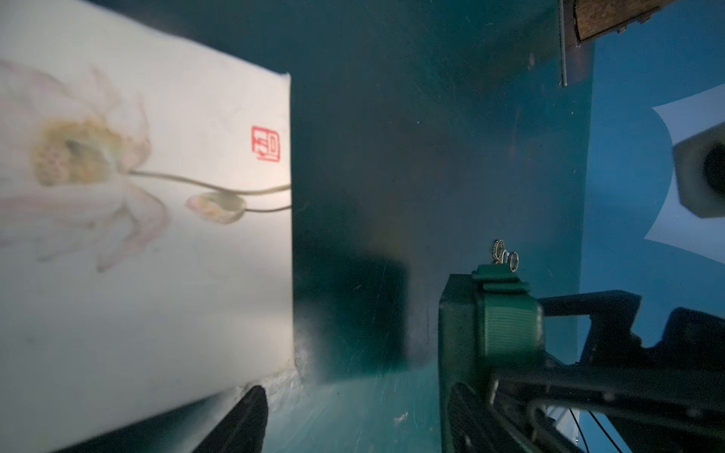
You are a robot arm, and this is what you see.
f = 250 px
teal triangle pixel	no teal triangle visible
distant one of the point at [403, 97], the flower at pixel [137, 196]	the point at [403, 97]
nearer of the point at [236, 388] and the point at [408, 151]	the point at [236, 388]
